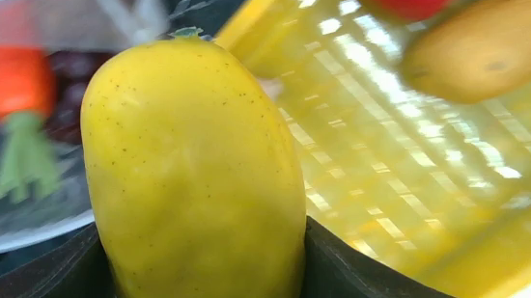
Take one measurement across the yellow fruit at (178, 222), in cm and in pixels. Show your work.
Actual size ≈ 5.4 cm
Endpoints: (102, 240), (304, 193)
Size in the image = sqrt((304 - 102)^2 + (240 - 193)^2) = 207 px
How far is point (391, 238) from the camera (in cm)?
32.8
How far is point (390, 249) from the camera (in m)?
0.330
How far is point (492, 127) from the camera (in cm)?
29.3
